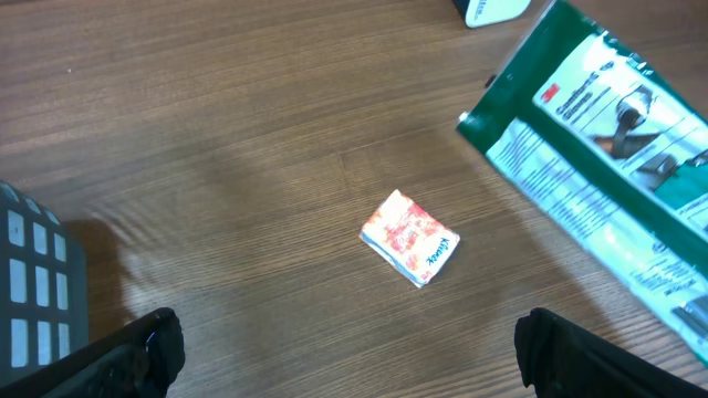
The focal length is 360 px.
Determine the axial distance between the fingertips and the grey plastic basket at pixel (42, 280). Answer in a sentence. Looking down the gripper's axis, the fingertips are behind the grey plastic basket at pixel (42, 280) by 126 mm.
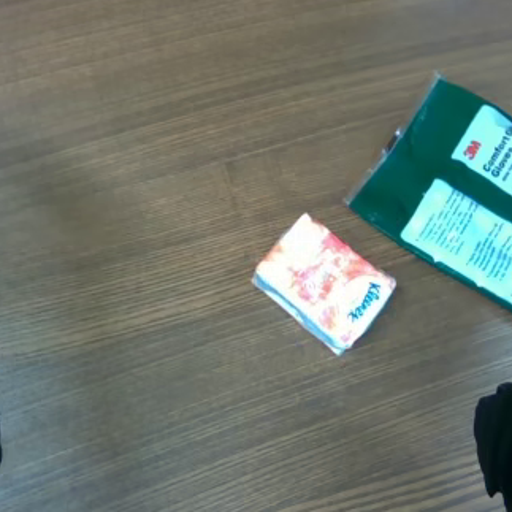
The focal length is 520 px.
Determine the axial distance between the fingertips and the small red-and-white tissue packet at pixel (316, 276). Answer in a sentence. Looking down the gripper's axis, the fingertips are behind the small red-and-white tissue packet at pixel (316, 276) by 198 mm.
